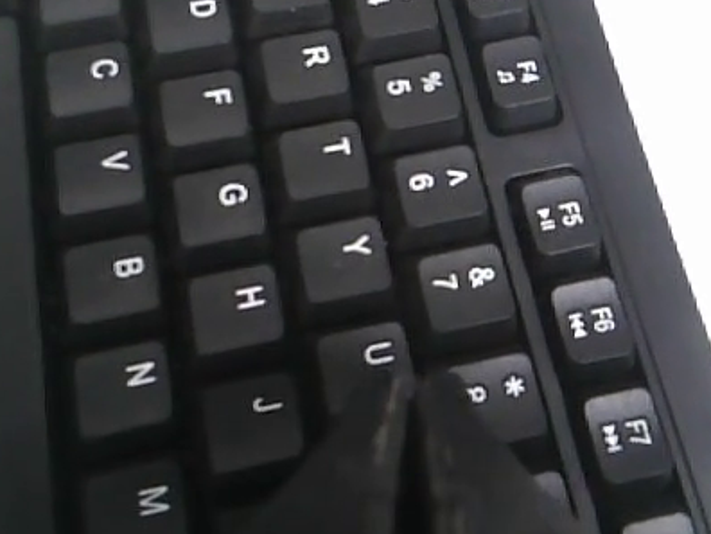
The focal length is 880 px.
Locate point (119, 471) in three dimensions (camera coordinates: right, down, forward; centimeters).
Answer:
(-3.6, 3.1, 13.9)

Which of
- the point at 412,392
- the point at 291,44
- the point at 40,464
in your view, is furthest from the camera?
the point at 291,44

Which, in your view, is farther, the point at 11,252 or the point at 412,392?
the point at 11,252

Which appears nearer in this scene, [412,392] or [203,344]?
[412,392]

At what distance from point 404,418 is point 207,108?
0.079 meters

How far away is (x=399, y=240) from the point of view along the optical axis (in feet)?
0.495

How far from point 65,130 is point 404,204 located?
61 millimetres

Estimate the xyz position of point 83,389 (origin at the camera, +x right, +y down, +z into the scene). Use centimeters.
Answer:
(-4.3, 1.9, 14.3)

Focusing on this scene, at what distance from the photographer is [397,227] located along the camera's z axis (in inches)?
5.93

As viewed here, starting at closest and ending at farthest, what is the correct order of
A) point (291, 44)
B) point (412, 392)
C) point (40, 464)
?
point (412, 392) < point (40, 464) < point (291, 44)

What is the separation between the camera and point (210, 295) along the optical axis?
147mm

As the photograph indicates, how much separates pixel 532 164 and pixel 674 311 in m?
0.035

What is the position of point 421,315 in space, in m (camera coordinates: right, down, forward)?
(0.011, 0.008, 0.146)

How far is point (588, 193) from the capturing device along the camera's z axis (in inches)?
5.94

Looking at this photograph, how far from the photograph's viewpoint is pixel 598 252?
14.9 cm

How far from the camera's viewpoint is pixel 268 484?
5.46 inches

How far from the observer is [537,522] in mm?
78

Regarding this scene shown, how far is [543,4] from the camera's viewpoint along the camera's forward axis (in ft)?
0.546

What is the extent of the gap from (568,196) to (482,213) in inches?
0.60

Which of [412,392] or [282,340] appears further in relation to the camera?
[282,340]

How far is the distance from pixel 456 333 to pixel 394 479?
5.7cm

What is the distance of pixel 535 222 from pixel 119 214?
0.071 meters

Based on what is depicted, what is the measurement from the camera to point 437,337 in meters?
0.144
